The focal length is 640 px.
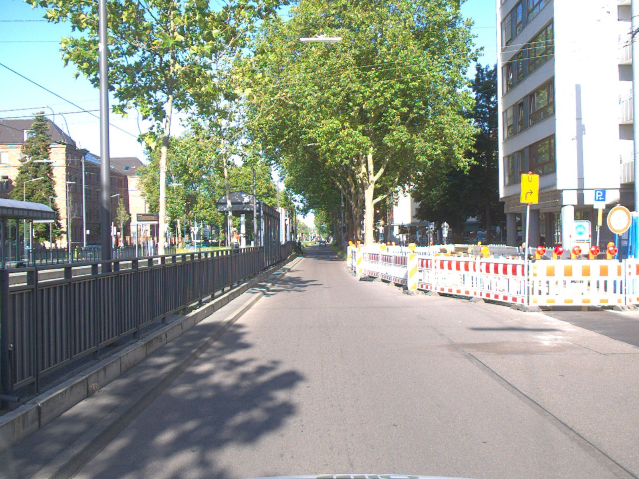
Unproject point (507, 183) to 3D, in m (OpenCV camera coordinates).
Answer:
(11.91, -3.41, 40.63)

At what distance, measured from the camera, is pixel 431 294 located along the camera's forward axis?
1843 cm

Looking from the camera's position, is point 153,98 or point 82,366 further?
point 153,98

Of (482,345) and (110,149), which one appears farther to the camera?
(482,345)

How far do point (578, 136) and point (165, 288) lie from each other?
2675cm

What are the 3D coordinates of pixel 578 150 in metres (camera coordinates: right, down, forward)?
(12.59, -4.11, 31.01)

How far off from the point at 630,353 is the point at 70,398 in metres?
7.12

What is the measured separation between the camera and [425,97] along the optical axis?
39152 mm

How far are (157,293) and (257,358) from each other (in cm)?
171

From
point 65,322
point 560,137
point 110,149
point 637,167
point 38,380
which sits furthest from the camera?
point 560,137

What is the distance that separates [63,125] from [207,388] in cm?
2147

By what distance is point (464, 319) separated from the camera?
12.5 meters

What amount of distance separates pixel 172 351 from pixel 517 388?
420cm

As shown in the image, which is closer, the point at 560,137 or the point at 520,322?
the point at 520,322

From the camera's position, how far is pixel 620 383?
22.9 feet

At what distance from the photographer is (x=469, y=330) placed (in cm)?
1105

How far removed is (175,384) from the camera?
22.5 ft

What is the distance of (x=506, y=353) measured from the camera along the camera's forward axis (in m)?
8.80

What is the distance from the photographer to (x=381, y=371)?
25.1 ft

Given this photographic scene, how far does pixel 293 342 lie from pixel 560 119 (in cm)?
2557

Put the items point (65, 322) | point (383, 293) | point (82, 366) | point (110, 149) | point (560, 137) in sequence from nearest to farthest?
point (65, 322) < point (82, 366) < point (110, 149) < point (383, 293) < point (560, 137)

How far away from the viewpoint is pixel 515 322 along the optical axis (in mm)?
12077

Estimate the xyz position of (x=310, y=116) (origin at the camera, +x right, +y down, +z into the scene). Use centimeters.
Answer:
(-52, -703, 3869)
